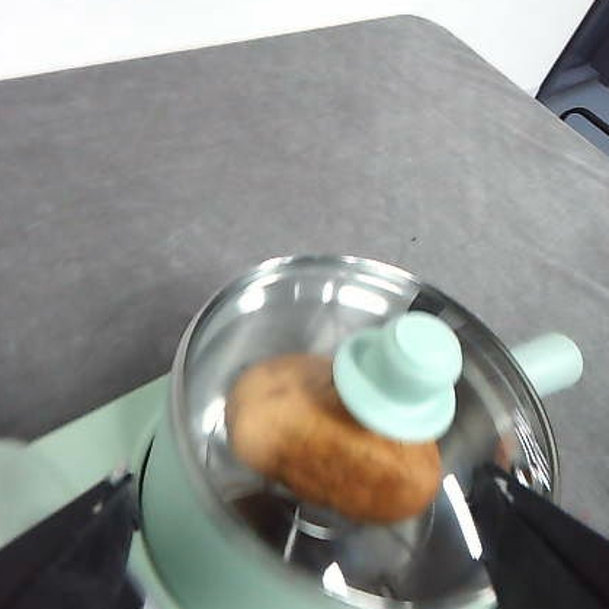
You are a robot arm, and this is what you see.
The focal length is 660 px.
If the gripper kept going straight, would its path pass within 40 millimeters of the orange-brown potato at (324, 438)?
=> No
In this gripper-camera shot, is the pot at (308, 486) positioned more than 200 millimeters from the fingertips, measured point to point?
=> No
